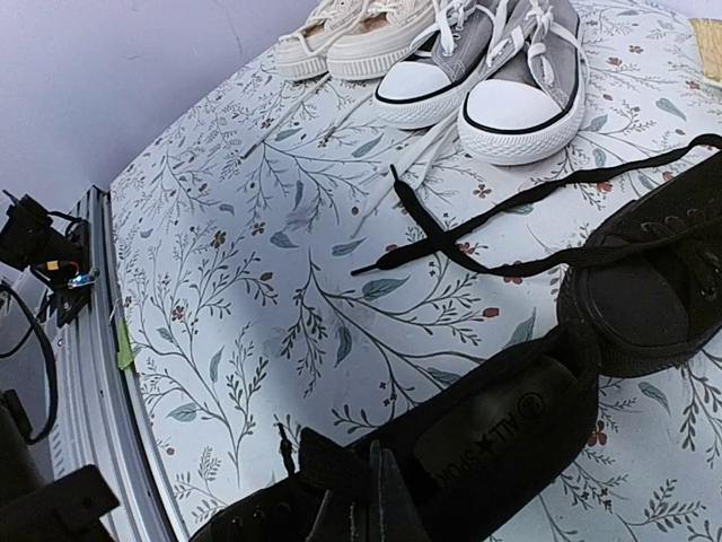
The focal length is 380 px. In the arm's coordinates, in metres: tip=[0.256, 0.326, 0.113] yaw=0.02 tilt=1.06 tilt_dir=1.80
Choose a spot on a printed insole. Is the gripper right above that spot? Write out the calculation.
Printed insole: at (490, 422)
Where the gripper would land: (425, 473)
Gap right in the picture ≈ 0.029 m
Gap up in the picture ≈ 0.020 m
Picture right, in the arm's axes = (cos(yaw), sin(yaw)) = (cos(0.02), sin(0.02)) = (1.000, 0.020)
Picture up, in the arm's axes = (-sin(yaw), cos(yaw)) = (-0.020, 1.000)
Move = gap right · picture right + gap up · picture up = 0.029 · (1.000, 0.020) + 0.020 · (-0.020, 1.000) = (0.029, 0.021) m
New position = tip + move = (0.256, 0.326) + (0.029, 0.021) = (0.285, 0.347) m
Distance to move = √(0.029² + 0.021²) = 0.036 m
Lined up (within 0.02 m)? 0.036 ≥ 0.02, so no
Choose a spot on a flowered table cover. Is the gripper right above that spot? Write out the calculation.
Flowered table cover: at (256, 335)
Where the gripper would land: (425, 473)
Gap right in the picture ≈ -0.123 m
Gap up in the picture ≈ 0.100 m
Picture right, in the arm's axes = (cos(yaw), sin(yaw)) = (cos(0.02), sin(0.02)) = (1.000, 0.020)
Picture up, in the arm's axes = (-sin(yaw), cos(yaw)) = (-0.020, 1.000)
Move = gap right · picture right + gap up · picture up = -0.123 · (1.000, 0.020) + 0.100 · (-0.020, 1.000) = (-0.125, 0.098) m
New position = tip + move = (0.256, 0.326) + (-0.125, 0.098) = (0.131, 0.424) m
Distance to move = √((-0.125)² + 0.098²) = 0.159 m
Lined up (within 0.02 m)? 0.159 ≥ 0.02, so no
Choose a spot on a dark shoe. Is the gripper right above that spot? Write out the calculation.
Dark shoe: at (643, 281)
Where the gripper would land: (425, 473)
Gap right in the picture ≈ 0.112 m
Gap up in the picture ≈ 0.064 m
Picture right, in the arm's axes = (cos(yaw), sin(yaw)) = (cos(0.02), sin(0.02)) = (1.000, 0.020)
Picture up, in the arm's axes = (-sin(yaw), cos(yaw)) = (-0.020, 1.000)
Move = gap right · picture right + gap up · picture up = 0.112 · (1.000, 0.020) + 0.064 · (-0.020, 1.000) = (0.111, 0.066) m
New position = tip + move = (0.256, 0.326) + (0.111, 0.066) = (0.367, 0.392) m
Distance to move = √(0.111² + 0.066²) = 0.129 m
Lined up (within 0.02 m)? 0.129 ≥ 0.02, so no
